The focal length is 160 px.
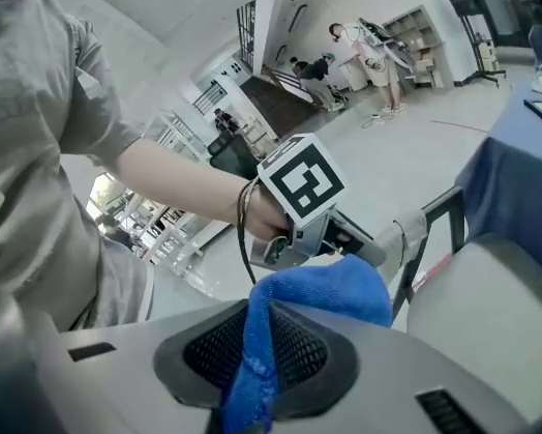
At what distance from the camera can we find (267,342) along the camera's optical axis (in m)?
0.09

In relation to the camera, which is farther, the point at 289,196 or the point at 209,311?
the point at 289,196

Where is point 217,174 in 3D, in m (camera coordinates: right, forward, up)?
(-0.070, 0.199, 0.057)

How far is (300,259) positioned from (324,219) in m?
0.07

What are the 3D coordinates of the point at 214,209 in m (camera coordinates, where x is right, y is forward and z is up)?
(-0.074, 0.199, 0.010)

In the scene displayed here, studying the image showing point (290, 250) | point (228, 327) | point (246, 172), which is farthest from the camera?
point (246, 172)

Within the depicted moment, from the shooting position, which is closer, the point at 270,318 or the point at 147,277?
the point at 270,318

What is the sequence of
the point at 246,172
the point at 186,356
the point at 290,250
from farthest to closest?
the point at 246,172 > the point at 290,250 > the point at 186,356

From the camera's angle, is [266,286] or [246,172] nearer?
[266,286]

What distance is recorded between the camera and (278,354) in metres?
0.08

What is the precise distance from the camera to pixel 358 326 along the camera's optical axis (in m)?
0.06

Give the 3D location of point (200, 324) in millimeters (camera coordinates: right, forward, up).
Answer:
(-35, 64, -54)

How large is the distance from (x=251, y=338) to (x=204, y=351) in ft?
0.13

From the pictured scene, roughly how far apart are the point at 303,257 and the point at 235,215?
0.10 metres

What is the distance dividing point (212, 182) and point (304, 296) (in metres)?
0.17

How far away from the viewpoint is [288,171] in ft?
0.46

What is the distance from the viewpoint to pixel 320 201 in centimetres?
14.3

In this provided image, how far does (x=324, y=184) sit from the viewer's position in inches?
5.50

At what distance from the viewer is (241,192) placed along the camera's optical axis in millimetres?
177

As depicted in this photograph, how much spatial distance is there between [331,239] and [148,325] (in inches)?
7.11

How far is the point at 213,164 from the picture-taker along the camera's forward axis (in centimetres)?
201.1

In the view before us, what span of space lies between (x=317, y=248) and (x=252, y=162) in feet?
6.34

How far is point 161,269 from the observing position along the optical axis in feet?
0.75
